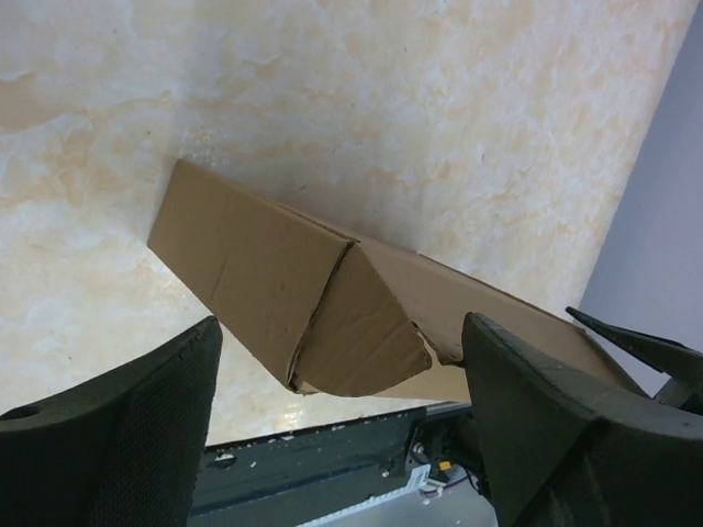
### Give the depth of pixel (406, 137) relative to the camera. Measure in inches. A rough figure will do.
17 inches

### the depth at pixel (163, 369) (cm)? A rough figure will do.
10 centimeters

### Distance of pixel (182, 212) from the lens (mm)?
283 millimeters

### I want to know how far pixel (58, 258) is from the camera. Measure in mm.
281 millimeters

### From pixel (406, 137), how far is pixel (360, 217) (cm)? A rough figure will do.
8 centimeters

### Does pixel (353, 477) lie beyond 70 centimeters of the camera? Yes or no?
no

